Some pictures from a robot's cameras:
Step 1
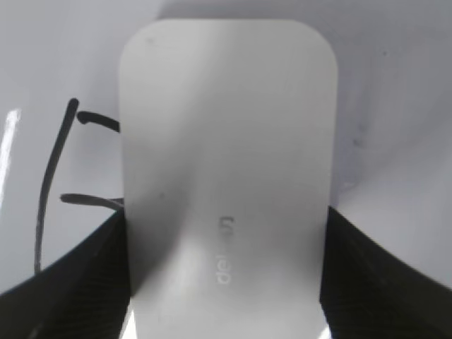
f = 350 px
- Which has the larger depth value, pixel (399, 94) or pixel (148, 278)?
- pixel (399, 94)
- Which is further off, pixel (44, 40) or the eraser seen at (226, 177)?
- pixel (44, 40)
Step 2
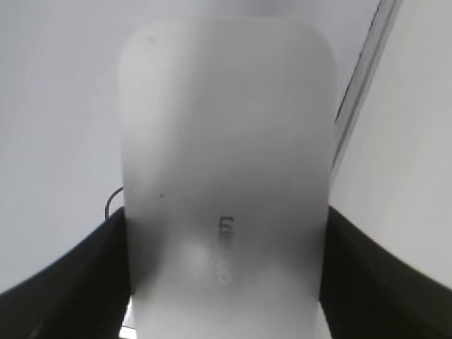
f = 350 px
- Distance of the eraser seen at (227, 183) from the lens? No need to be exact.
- 10 cm
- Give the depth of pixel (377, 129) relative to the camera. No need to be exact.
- 32 cm
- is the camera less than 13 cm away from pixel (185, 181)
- yes
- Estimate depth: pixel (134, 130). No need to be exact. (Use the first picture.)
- 9 cm
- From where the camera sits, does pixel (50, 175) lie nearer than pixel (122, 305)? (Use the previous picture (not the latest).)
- no
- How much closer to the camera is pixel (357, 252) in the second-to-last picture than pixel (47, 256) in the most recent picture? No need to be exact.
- 22 cm
